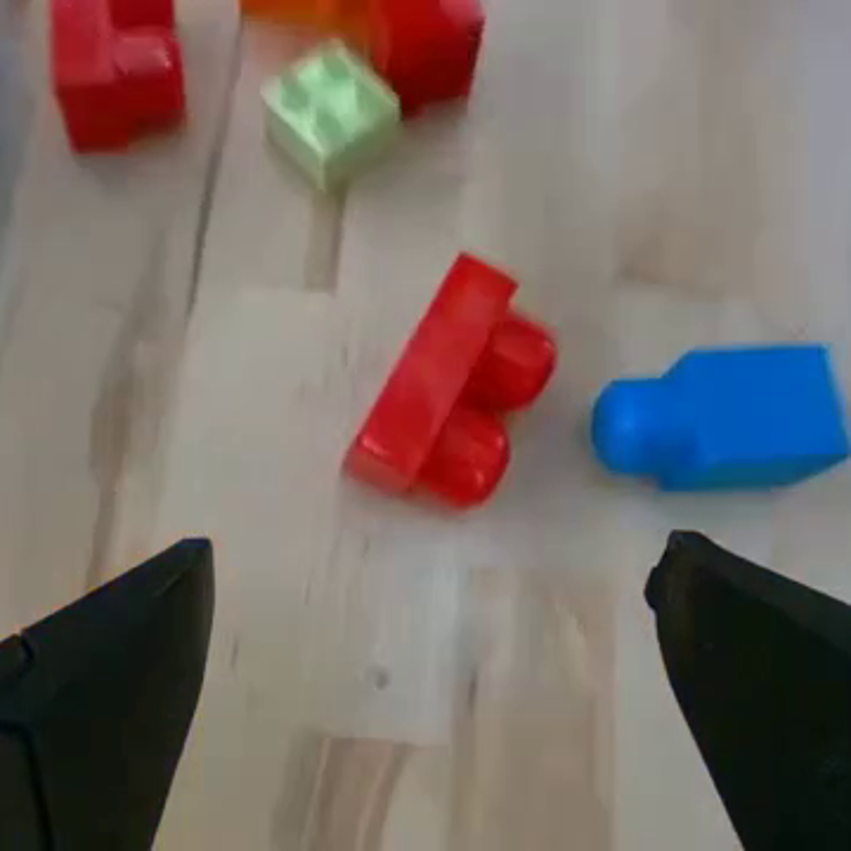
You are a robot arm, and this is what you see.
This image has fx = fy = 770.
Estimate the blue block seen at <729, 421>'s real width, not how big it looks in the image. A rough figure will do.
Roughly 4 cm.
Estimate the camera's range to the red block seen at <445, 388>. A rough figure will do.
I'd estimate 20 cm.
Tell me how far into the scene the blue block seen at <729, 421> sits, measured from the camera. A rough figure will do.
19 cm, roughly.
